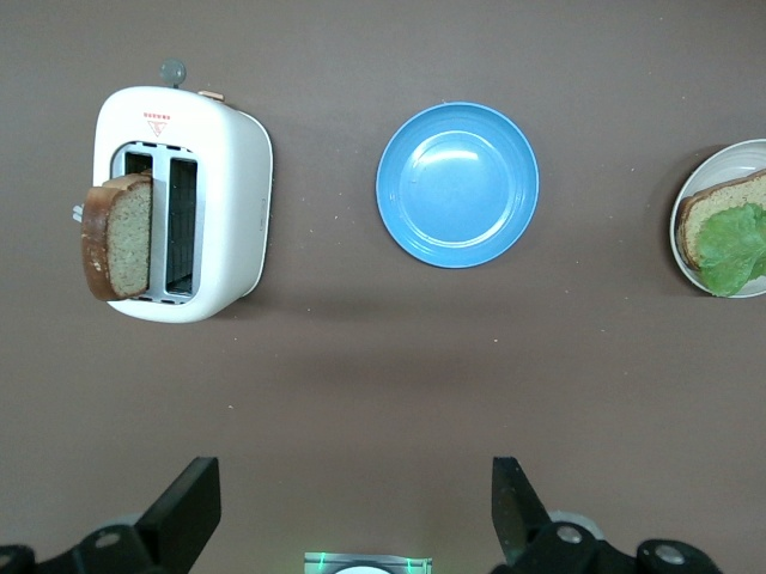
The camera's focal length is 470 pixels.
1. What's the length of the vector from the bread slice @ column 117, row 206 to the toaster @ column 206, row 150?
roughly 9.3 cm
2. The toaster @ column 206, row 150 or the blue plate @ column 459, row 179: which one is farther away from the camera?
the blue plate
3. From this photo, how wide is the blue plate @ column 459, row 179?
roughly 19.6 cm
